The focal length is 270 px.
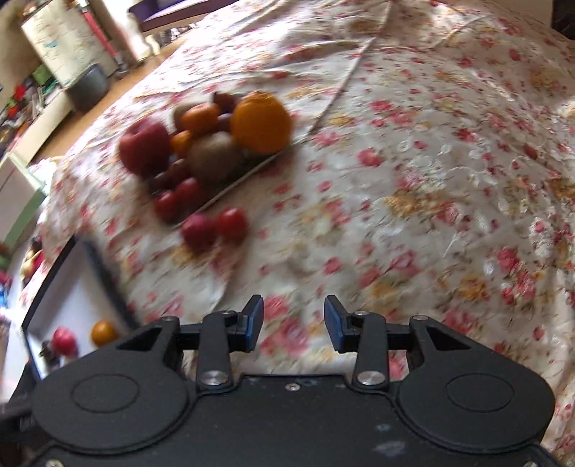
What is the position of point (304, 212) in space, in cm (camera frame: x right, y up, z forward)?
(0.9, 2.3, 24.6)

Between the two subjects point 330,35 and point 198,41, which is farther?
point 198,41

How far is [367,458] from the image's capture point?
0.034 m

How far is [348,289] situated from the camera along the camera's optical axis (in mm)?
208

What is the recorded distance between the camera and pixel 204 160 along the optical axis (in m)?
0.258

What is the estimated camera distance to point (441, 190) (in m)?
0.223

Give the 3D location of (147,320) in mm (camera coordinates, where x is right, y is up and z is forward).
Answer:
(-153, -88, 239)

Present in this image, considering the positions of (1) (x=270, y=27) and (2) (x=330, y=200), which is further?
(1) (x=270, y=27)

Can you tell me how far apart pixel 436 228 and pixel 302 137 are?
17.2 centimetres

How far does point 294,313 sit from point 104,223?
289 millimetres

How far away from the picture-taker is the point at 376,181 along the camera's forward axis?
24.1 centimetres

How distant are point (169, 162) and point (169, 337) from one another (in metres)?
0.277

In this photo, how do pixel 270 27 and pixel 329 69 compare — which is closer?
pixel 329 69

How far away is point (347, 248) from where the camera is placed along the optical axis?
0.222 meters

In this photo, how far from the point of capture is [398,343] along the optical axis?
86mm

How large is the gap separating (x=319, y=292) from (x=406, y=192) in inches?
4.77

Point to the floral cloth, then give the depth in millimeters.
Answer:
(431, 180), 230 millimeters

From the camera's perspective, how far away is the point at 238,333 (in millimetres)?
90
